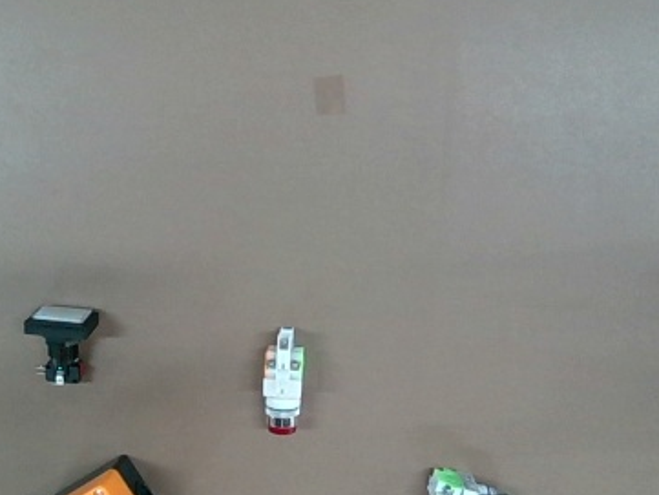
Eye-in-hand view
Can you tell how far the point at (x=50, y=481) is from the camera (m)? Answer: Around 0.597 meters
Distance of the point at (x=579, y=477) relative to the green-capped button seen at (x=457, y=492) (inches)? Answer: Around 4.5 inches
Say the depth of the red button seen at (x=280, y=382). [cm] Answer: Around 54.8 centimeters
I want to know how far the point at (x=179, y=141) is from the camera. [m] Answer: Around 0.564 meters
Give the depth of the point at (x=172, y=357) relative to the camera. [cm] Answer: Around 58.5 centimeters
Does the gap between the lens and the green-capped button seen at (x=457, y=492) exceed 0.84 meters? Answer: No
